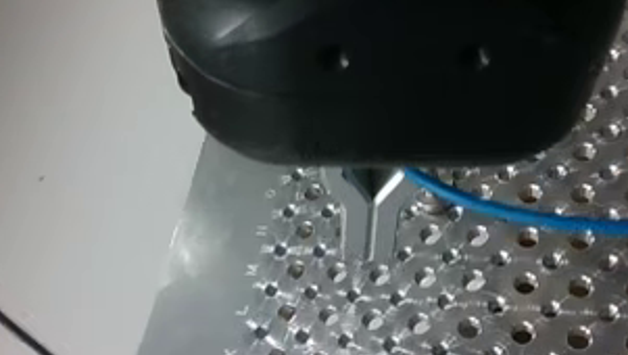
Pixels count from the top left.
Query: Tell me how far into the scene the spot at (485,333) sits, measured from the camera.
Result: About 9.7 inches
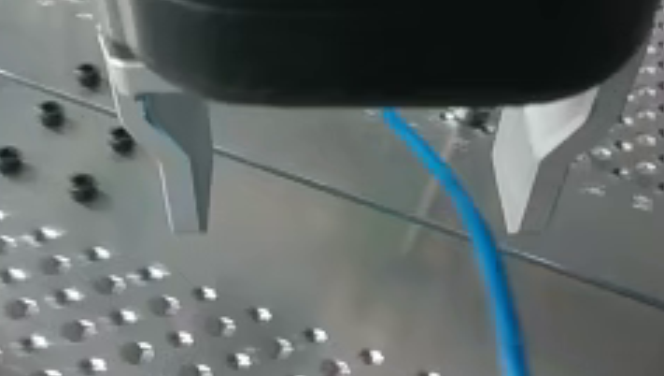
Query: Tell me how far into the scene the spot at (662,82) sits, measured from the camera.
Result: About 17.3 inches
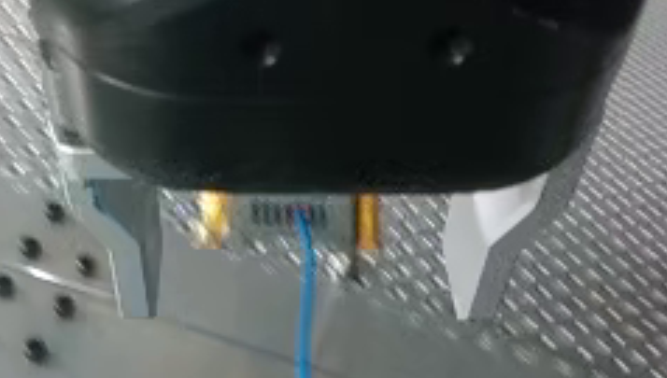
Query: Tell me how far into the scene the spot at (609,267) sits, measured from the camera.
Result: About 21.1 inches
